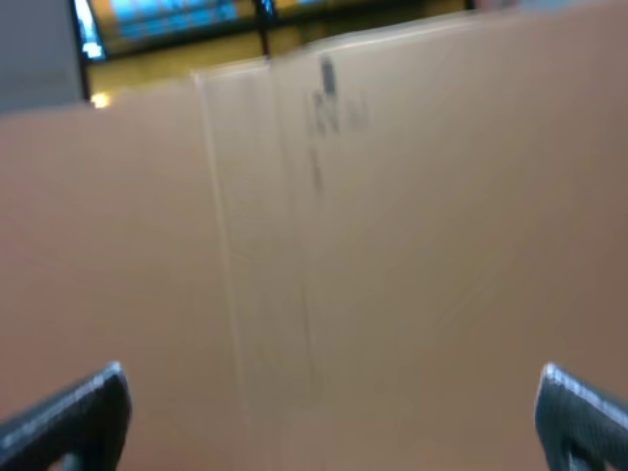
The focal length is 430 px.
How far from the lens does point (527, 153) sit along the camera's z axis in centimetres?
66.2

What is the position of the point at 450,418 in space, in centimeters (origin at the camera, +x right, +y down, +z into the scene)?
(23.5, 31.3, 71.6)

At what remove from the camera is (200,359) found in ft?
2.648

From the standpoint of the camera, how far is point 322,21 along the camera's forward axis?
78.13 inches

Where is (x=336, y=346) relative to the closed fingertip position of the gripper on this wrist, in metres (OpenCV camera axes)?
(0.038, 0.161, 0.655)

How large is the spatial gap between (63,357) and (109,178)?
0.377m

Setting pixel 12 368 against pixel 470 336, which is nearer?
pixel 470 336

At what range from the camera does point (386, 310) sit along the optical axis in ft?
2.385

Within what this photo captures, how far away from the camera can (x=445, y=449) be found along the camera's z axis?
28.42 inches

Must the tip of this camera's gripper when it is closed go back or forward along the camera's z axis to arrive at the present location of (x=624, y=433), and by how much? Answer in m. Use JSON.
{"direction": "back", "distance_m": 0.030}

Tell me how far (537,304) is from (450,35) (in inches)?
18.02

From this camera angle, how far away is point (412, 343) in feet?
2.367

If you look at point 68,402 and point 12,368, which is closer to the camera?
point 68,402

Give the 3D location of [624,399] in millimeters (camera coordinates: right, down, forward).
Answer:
(499, 263, 655)

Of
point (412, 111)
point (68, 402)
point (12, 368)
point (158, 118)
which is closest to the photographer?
point (68, 402)

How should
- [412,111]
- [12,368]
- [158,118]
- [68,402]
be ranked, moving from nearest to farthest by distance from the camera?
[68,402] → [412,111] → [158,118] → [12,368]

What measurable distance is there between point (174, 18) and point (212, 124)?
171.8 cm

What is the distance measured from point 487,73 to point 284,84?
33.6cm

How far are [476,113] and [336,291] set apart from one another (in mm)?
376

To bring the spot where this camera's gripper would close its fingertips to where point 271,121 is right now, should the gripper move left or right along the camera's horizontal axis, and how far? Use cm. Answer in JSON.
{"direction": "left", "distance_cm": 7.7}

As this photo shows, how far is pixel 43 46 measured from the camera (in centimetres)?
107.1

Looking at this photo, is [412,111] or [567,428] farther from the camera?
[412,111]

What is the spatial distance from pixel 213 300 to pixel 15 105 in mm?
782

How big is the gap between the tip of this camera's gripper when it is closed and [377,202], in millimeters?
637

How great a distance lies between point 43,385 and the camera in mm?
887

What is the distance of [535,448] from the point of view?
689mm

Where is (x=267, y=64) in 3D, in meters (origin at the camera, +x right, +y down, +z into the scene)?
(-0.080, -0.298, 0.741)
